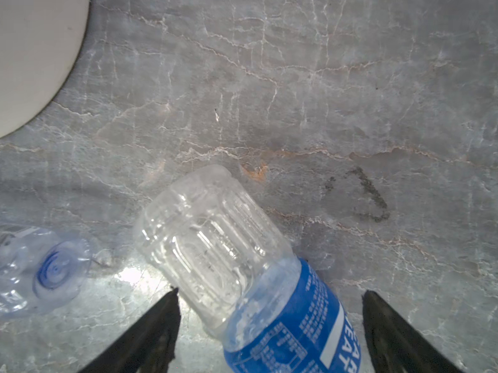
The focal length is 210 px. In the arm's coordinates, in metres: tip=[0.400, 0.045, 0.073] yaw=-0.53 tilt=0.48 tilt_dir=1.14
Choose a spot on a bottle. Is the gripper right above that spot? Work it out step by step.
Bottle: at (265, 305)
Going straight down, the gripper lands at: (267, 301)
Error right in the image: about -0.001 m
Error up in the image: about -0.002 m
Image right, in the arm's axes = (cos(yaw), sin(yaw)) = (cos(-0.53), sin(-0.53)) = (0.863, -0.506)
Image up, in the arm's axes = (-sin(yaw), cos(yaw)) = (0.506, 0.863)
Move = error right * image right + error up * image up = -0.001 * (0.863, -0.506) + (-0.002) * (0.506, 0.863) = (-0.002, -0.001) m
New position = tip + move = (0.400, 0.045) + (-0.002, -0.001) = (0.398, 0.044) m
Distance to move = sqrt((-0.002)^2 + (-0.001)^2) = 0.002 m
Lined up (within 0.02 m)? 0.002 < 0.02, so yes
